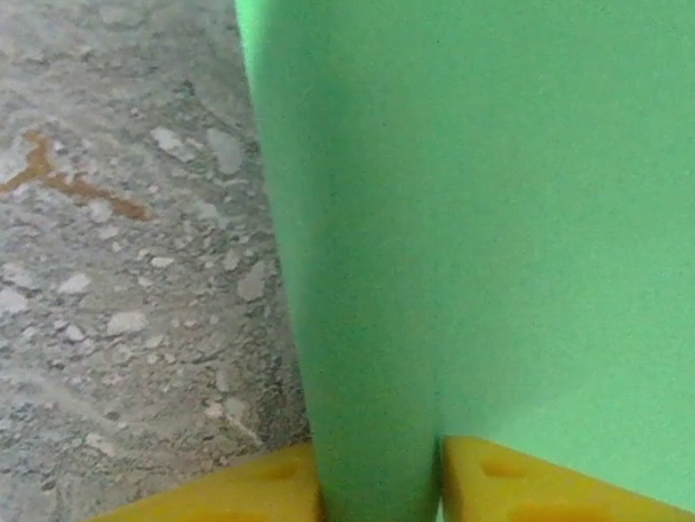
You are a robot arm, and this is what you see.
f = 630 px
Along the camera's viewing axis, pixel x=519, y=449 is 0.103 meters out.
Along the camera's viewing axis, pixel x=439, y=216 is 0.083 meters out.
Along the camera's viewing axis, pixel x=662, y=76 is 0.086 meters out.
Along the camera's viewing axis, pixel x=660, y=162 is 0.091 meters out.
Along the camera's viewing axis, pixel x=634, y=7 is 0.080 meters out.
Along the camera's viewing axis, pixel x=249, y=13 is 0.066 meters out.
